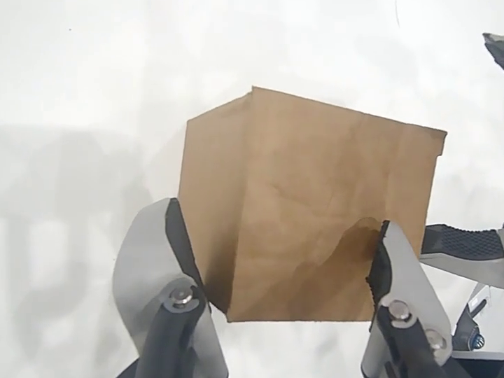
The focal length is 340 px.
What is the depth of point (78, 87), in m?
0.146
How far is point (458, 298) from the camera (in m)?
0.370
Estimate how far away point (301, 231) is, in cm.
12.2
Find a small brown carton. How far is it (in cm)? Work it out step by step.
Location: (312, 190)
Edge pixels: (271, 320), (323, 103)
Size in the image = √((323 − 271)² + (320 − 103)²) = 223 px
Real size ≈ 8.0 cm
Distance from the camera = focal length × real size / size in the image = 340 × 8.0 / 223 = 12.2 cm
